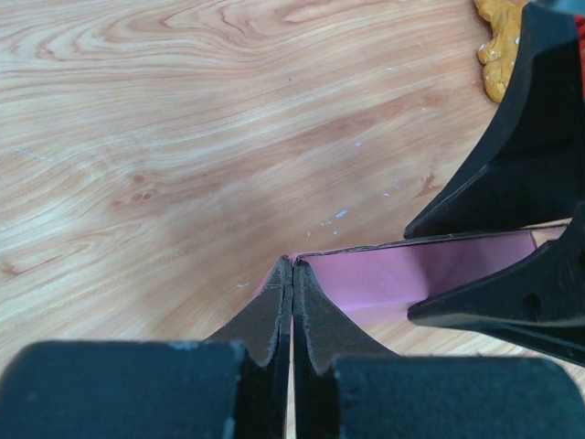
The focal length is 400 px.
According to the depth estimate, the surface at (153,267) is 21.6 cm from the camera.
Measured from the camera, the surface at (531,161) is 13.6 cm away.
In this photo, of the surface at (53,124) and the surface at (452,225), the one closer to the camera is the surface at (452,225).
